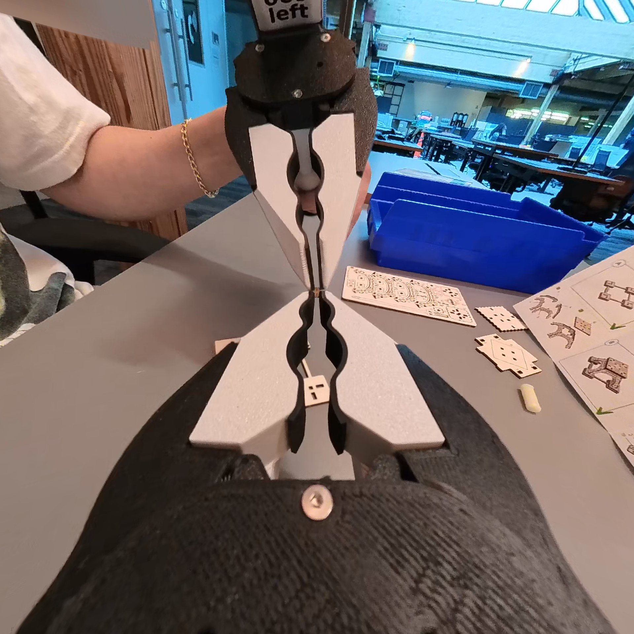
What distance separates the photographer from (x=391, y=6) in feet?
16.328

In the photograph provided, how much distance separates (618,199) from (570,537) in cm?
388.3

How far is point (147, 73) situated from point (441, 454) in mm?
983

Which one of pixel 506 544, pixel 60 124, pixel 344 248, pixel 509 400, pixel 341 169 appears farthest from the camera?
pixel 344 248

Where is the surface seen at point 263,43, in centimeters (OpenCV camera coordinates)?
(-3.3, -16.7, 16.3)

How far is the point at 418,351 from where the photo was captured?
0.273 m

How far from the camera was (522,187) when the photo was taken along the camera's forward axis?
335.6cm

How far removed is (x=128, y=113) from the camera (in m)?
0.638

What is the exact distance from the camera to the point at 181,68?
3.279 metres

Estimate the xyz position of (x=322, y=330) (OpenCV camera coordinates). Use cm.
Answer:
(0.6, 1.4, 27.8)

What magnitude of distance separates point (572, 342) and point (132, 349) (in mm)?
435

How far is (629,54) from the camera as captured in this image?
452.4 centimetres

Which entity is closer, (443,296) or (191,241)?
(443,296)

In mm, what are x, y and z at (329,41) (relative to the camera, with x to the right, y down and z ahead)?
(8, -166, 160)

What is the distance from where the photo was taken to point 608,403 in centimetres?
23.3

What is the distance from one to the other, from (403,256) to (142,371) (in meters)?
0.354

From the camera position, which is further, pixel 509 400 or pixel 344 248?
pixel 344 248

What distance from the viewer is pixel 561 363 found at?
28.0 centimetres

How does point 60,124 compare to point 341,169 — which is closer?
point 341,169

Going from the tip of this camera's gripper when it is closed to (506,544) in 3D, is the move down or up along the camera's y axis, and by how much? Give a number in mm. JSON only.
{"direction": "down", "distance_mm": 53}

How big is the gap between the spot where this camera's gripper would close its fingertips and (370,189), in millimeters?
700

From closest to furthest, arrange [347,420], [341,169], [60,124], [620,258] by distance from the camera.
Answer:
[347,420] → [341,169] → [60,124] → [620,258]

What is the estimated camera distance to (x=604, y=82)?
16.155 ft

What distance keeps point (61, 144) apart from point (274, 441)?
15.43 inches

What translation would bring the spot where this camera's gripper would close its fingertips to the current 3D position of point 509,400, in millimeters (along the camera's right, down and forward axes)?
(172, 89, 86)

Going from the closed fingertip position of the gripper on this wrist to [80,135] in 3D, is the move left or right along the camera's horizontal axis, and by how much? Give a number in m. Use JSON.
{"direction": "left", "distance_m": 0.253}

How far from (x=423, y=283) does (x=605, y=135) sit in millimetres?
7542
